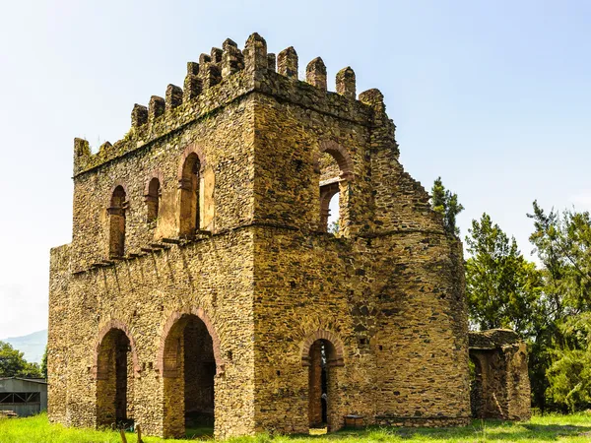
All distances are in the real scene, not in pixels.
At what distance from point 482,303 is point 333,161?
15.2 m

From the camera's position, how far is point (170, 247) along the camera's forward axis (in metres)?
18.8

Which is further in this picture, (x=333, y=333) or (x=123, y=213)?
(x=123, y=213)

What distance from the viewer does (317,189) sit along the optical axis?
1767 centimetres

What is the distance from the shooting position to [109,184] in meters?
22.5

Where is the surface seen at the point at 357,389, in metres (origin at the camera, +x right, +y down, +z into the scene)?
(1.59, 4.32, 17.36)

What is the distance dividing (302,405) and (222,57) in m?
9.42

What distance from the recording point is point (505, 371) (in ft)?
69.2

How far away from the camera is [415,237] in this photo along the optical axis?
60.2ft

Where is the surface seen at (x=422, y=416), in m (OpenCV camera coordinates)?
(3.24, 5.01, 17.27)

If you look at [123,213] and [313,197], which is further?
[123,213]

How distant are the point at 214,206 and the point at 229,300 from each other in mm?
2595

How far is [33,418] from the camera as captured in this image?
28.1 meters

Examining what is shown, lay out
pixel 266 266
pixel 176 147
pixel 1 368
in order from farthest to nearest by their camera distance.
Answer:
pixel 1 368 → pixel 176 147 → pixel 266 266

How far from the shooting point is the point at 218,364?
16.6 metres

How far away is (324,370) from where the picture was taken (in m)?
23.0

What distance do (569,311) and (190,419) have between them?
19501 mm

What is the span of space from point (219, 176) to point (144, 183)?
403cm

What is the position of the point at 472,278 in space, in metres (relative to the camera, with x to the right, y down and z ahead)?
(8.83, 2.83, 33.66)

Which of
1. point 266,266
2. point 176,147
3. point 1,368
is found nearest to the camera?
point 266,266

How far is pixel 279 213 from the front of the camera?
54.9 feet

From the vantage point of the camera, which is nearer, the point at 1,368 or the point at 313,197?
the point at 313,197

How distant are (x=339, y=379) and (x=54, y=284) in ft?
52.1
